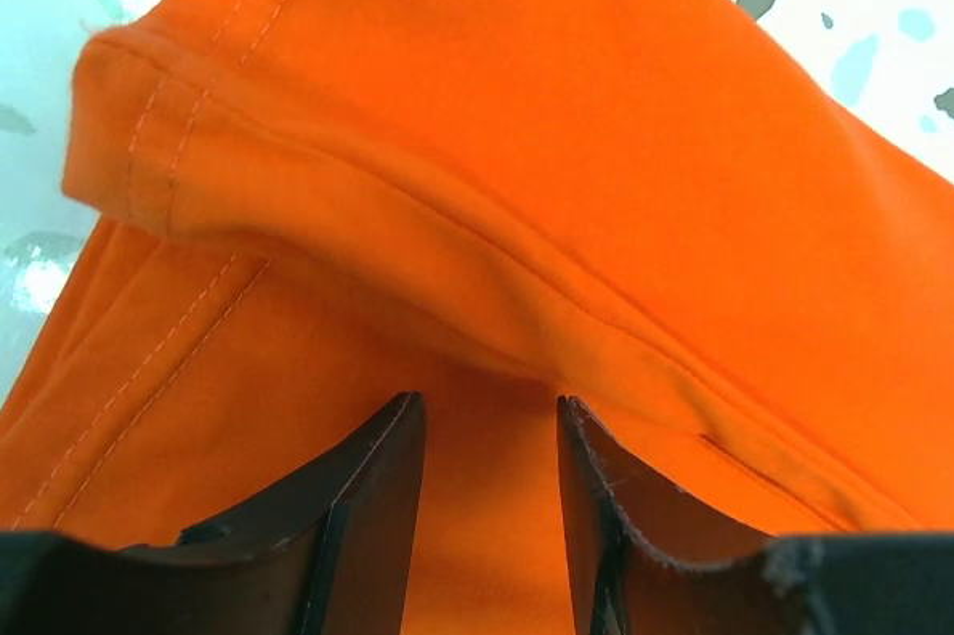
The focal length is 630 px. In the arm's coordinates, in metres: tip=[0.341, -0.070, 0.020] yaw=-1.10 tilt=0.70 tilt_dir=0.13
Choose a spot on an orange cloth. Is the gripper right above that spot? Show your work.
Orange cloth: pixel (483, 162)
Going straight down, the gripper lands at: (484, 401)
Offset right in the picture ≈ 0.000 m
Offset up in the picture ≈ 0.056 m
Picture right, in the arm's axes = (cos(yaw), sin(yaw)) = (cos(-1.10), sin(-1.10)) = (0.454, -0.891)
Picture up, in the arm's axes = (-sin(yaw), cos(yaw)) = (0.891, 0.454)
Move = offset right * picture right + offset up * picture up = 0.000 * (0.454, -0.891) + 0.056 * (0.891, 0.454) = (0.050, 0.025) m
New position = tip + move = (0.341, -0.070) + (0.050, 0.025) = (0.391, -0.045) m
Length of the move = sqrt(0.050^2 + 0.025^2) = 0.056 m
Lined up (within 0.02 m)? 0.056 >= 0.02, so no
